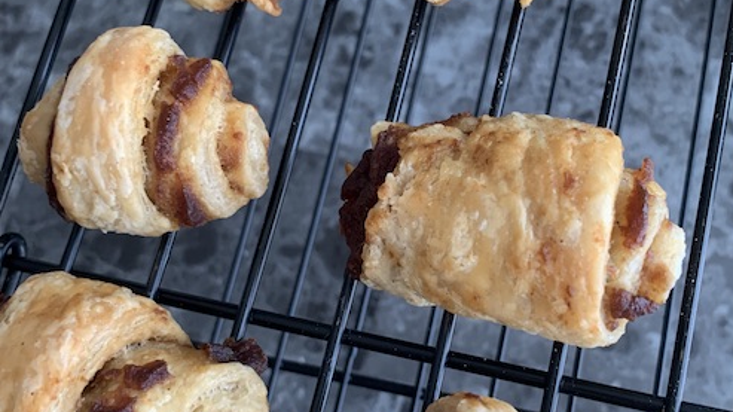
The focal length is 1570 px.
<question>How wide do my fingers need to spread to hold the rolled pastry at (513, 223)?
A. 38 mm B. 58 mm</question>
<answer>A</answer>
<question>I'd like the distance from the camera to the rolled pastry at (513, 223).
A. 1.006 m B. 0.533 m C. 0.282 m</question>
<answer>C</answer>
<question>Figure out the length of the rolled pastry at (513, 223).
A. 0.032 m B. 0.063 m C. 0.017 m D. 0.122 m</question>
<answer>B</answer>
